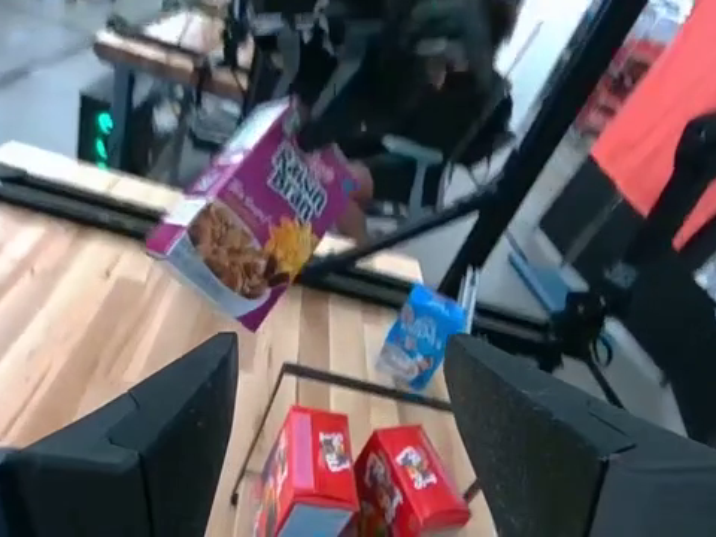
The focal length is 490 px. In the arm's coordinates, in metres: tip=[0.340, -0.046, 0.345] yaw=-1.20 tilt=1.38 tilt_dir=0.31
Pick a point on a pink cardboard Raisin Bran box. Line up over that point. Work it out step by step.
Pink cardboard Raisin Bran box: at (236, 237)
Spot straight below the gripper: below the picture
Gap right in the picture ≈ -0.032 m
Gap up in the picture ≈ 0.158 m
Picture right, in the arm's axes = (cos(yaw), sin(yaw)) = (cos(-1.20), sin(-1.20)) = (0.362, -0.932)
Picture up, in the arm's axes = (-sin(yaw), cos(yaw)) = (0.932, 0.362)
Move = gap right × picture right + gap up × picture up = -0.032 × (0.362, -0.932) + 0.158 × (0.932, 0.362) = (0.136, 0.087) m
Goal = tip + move = (0.340, -0.046) + (0.136, 0.087) = (0.476, 0.041) m
Length of the move = √(0.136² + 0.087²) = 0.161 m
Already lined up (within 0.02 m)? 0.161 ≥ 0.02, so no
